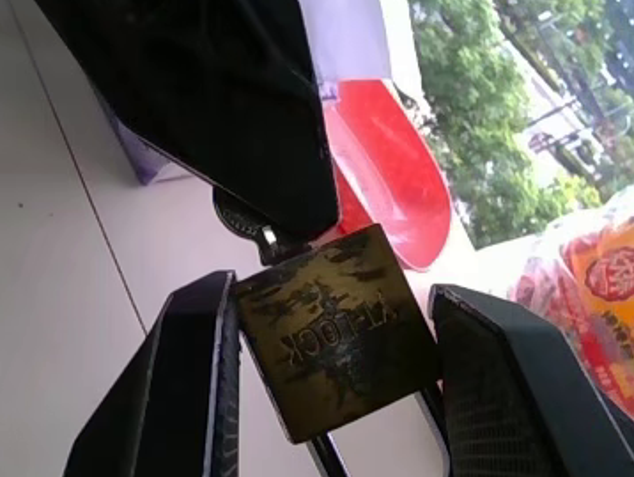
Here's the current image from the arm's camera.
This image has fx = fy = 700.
Of the key at pixel (241,218) and point (94,195), the one farther from the camera is point (94,195).
In this photo, of point (284,109) and point (153,185), the more distant one is point (153,185).
The brass padlock at pixel (339,332) has a depth from the camera of 10 centimetres.
